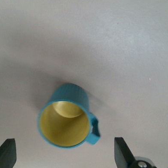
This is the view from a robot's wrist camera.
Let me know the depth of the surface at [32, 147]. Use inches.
14.3 in.
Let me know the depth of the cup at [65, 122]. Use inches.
12.4 in.
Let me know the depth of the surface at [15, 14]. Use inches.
11.4 in.
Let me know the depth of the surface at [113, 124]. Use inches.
13.5 in.
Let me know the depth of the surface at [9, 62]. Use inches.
12.3 in.
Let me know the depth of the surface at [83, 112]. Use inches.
12.7 in.
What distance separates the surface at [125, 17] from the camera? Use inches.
11.3 in.
